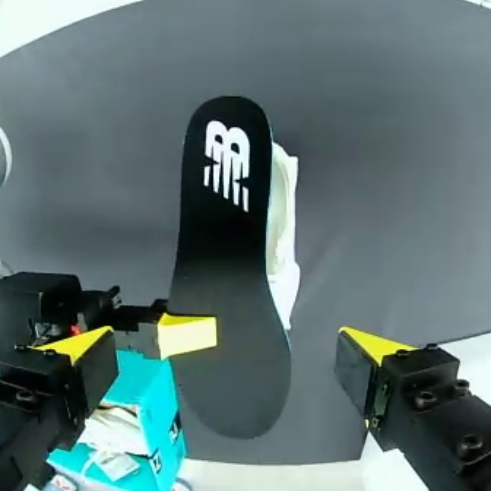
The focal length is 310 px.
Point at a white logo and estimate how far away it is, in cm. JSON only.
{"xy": [225, 143], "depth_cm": 19.7}
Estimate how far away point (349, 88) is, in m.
0.433
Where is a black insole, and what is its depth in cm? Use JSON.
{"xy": [236, 383], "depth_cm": 20.2}
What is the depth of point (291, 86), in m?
0.448
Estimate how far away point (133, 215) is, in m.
0.510
